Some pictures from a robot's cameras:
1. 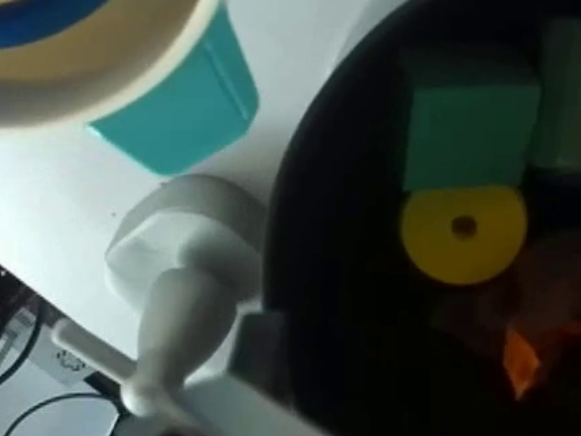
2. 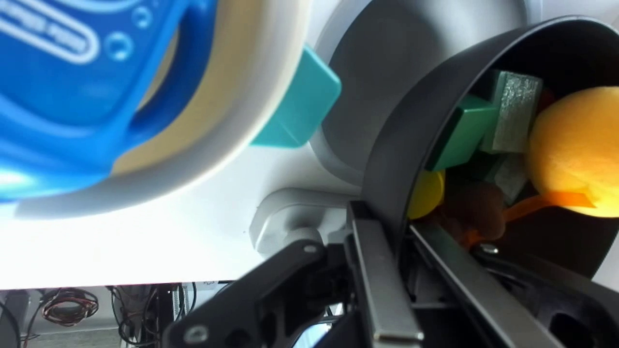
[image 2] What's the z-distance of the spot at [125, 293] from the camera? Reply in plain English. The depth of the spot at [125, 293] is 162.0 centimetres.
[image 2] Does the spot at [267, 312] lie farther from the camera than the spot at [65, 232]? no
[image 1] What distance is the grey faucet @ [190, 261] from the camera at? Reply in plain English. From where the picture was taken, the grey faucet @ [190, 261] is about 30.9 centimetres away.
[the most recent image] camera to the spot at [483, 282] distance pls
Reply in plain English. Relative to the camera, the spot at [483, 282] sits at a depth of 9.5 centimetres.
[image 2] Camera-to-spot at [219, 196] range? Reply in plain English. From where the picture was taken, the spot at [219, 196] is about 22.2 centimetres away.
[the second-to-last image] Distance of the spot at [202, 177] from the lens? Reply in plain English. The distance between the lens and the spot at [202, 177] is 30.9 centimetres.
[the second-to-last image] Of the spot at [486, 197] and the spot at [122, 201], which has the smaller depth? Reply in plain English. Of the spot at [486, 197] and the spot at [122, 201], the lower depth value goes to the spot at [486, 197].
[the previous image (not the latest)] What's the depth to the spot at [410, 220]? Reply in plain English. The spot at [410, 220] lies at roughly 27.8 centimetres from the camera.
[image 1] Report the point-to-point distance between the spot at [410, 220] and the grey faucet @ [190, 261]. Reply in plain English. The estimated distance from the grey faucet @ [190, 261] to the spot at [410, 220] is 7.3 centimetres.
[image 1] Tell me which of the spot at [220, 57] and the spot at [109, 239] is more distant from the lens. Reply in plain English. For the spot at [220, 57] versus the spot at [109, 239], the deeper object is the spot at [109, 239].
